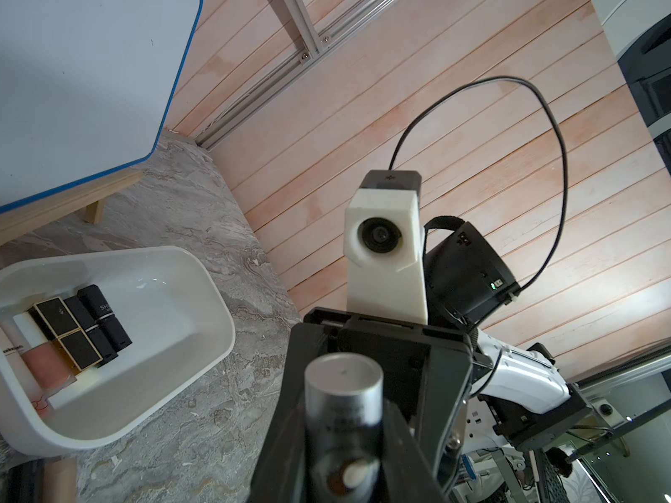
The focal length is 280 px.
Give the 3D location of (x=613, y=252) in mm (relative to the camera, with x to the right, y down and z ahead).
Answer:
(664, 1, 651)

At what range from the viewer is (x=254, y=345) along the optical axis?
21.49 inches

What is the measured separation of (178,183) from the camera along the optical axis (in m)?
0.584

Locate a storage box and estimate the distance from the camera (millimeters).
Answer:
(91,259), 294 millimeters

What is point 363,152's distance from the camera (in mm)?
726

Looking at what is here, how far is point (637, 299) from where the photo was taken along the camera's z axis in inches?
25.79

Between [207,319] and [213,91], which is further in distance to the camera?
[213,91]

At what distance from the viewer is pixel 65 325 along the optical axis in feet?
0.923

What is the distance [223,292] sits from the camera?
1.787 ft

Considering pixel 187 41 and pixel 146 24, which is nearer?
pixel 146 24

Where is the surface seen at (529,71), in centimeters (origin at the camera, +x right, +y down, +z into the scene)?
(44.5, -38.6, 64.0)

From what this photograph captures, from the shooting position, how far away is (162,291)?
16.31 inches

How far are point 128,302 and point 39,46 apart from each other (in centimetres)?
26.5

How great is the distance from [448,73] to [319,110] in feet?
1.049

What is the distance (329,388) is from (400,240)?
69 millimetres

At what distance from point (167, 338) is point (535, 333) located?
32.06 inches

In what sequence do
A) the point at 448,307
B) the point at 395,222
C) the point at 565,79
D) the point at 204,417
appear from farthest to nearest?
the point at 565,79 → the point at 204,417 → the point at 448,307 → the point at 395,222

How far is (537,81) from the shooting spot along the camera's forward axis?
0.639m
